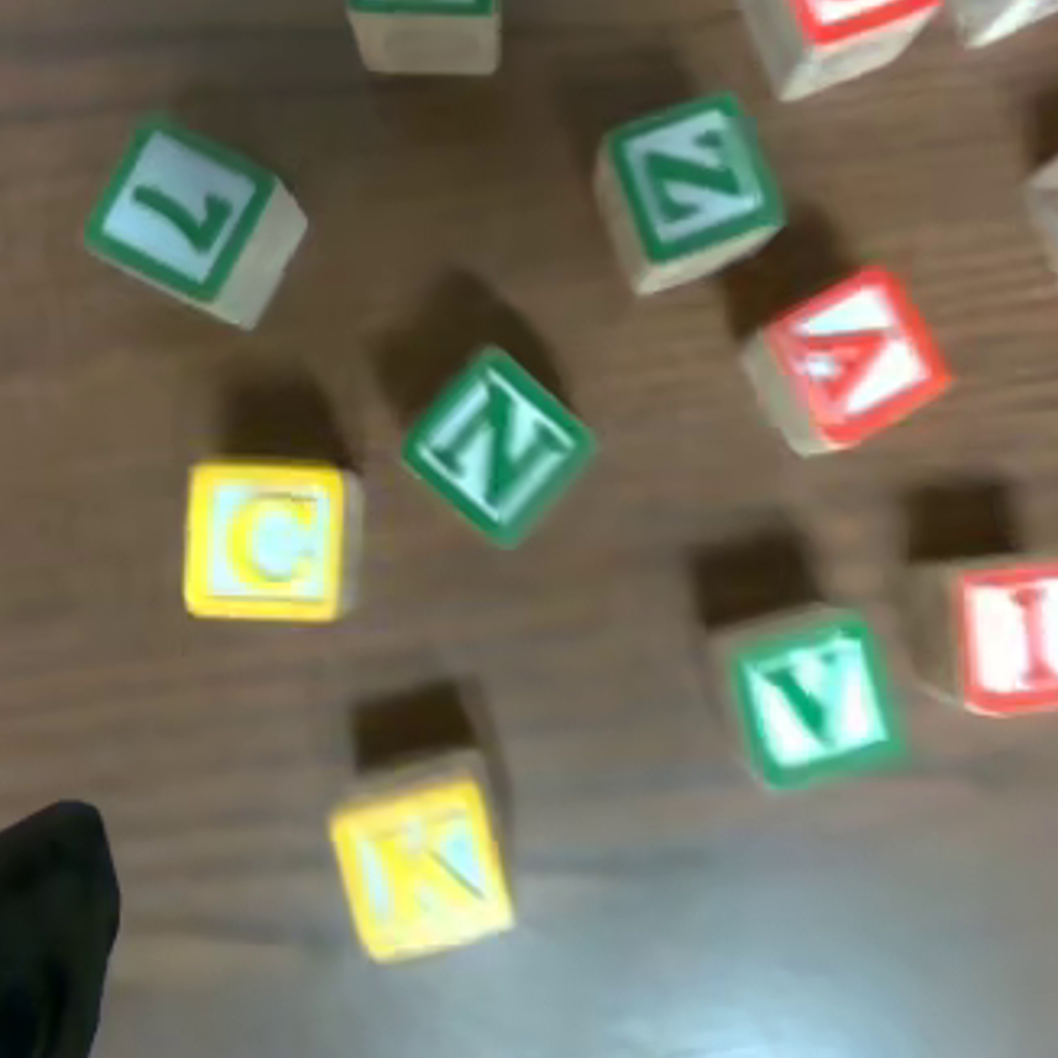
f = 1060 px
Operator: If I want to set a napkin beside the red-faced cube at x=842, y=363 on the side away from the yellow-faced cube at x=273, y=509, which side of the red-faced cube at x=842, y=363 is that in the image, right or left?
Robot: Right
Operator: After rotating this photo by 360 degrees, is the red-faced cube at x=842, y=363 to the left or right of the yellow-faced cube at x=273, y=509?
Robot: Right
